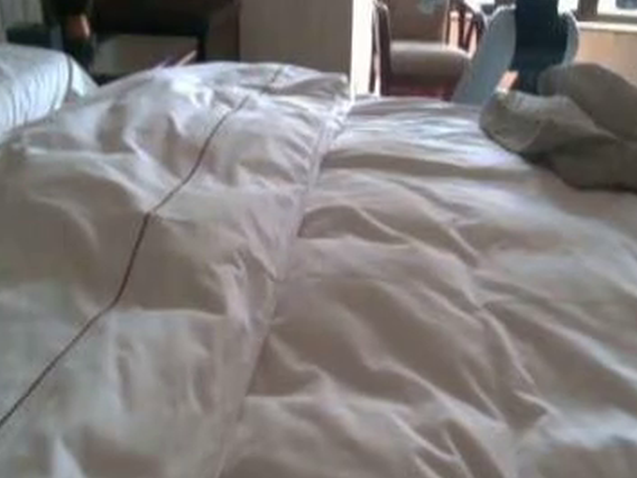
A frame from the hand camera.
From the lens, point (53, 17) is about 201 centimetres away.
The estimated depth of point (482, 453) from the camera is 54 centimetres.
In the real scene, point (387, 65) and point (363, 69) are separated by 41 centimetres, point to point.
